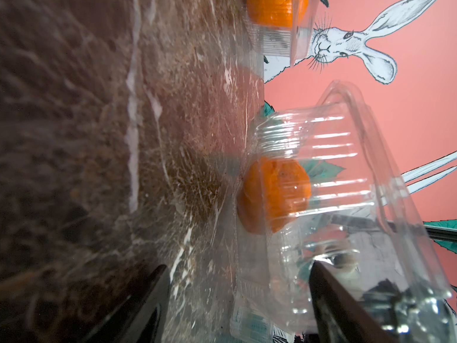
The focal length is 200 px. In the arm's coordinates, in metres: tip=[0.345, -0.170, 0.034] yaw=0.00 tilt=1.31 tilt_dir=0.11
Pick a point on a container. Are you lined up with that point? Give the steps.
Container: pixel (278, 6)
Where the gripper would land if lowered vertically: (171, 257)
Offset right in the picture ≈ 0.195 m
Offset up in the picture ≈ 0.151 m
Picture right, in the arm's axes = (cos(yaw), sin(yaw)) = (cos(0.00), sin(0.00)) = (1.000, 0.000)
Picture up, in the arm's axes = (-sin(yaw), cos(yaw)) = (0.000, 1.000)
Move = offset right × picture right + offset up × picture up = 0.195 × (1.000, 0.000) + 0.151 × (0.000, 1.000) = (0.195, 0.151) m
Target = tip + move = (0.345, -0.170) + (0.195, 0.151) = (0.540, -0.019) m
Length of the move = √(0.195² + 0.151²) = 0.247 m
Lined up (within 0.02 m)? 0.247 ≥ 0.02, so no
